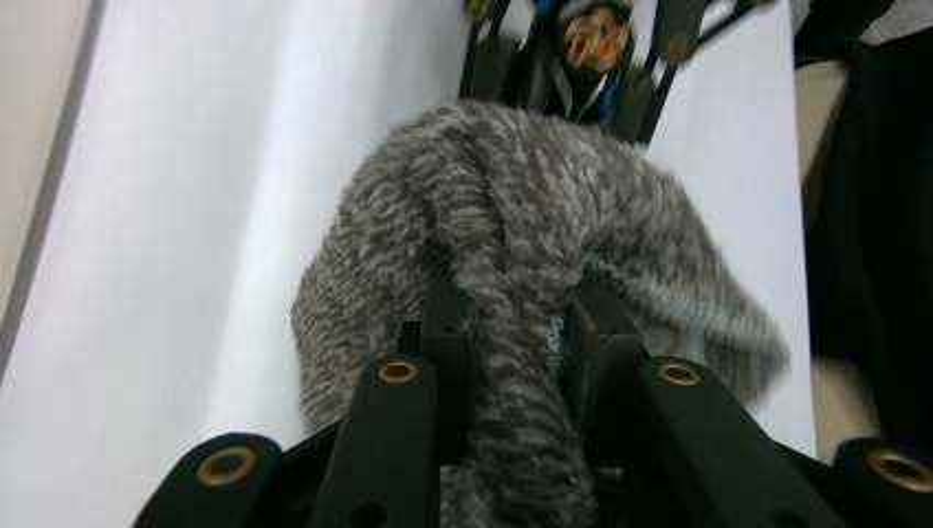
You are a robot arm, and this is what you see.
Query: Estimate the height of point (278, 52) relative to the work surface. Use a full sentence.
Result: Relative to the work surface, the height of point (278, 52) is 0.0 inches.
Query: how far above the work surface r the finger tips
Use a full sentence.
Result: To bring its tips level with the work surface, the hand must descend 2.8 inches.
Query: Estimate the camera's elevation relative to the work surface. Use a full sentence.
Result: The camera is 7.3 inches above the work surface.
